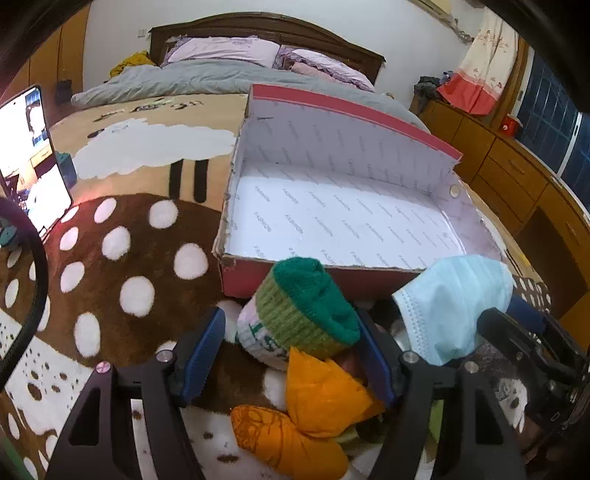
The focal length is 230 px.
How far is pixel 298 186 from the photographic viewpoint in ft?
0.739

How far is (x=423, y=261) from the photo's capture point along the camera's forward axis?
7.82 inches

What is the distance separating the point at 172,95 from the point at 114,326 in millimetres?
869

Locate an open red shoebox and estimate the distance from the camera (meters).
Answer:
(244, 284), 0.128 meters

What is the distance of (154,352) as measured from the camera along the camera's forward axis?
0.105 m

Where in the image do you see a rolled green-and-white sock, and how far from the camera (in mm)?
(302, 317), 89 mm

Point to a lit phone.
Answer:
(29, 159)

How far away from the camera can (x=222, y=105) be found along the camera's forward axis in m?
0.506

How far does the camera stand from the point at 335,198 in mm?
224

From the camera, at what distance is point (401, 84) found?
5.053 feet

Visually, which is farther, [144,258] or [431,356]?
[144,258]

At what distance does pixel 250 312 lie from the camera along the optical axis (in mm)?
107

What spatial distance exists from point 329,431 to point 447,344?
0.075 meters

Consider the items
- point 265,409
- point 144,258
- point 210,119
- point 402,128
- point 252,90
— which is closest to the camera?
point 265,409

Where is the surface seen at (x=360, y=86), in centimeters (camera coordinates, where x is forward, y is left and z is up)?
(114.1, -49.6, 110.1)

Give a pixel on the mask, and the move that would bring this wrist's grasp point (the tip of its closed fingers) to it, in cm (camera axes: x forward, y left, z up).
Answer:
(453,307), offset (-3.7, -8.9, 0.6)

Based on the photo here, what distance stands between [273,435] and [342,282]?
0.303 ft

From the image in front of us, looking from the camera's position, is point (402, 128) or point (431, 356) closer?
point (431, 356)

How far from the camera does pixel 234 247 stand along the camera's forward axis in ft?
0.550

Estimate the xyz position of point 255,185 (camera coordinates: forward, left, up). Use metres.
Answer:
(0.213, 0.029, 0.065)

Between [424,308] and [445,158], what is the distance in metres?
0.245
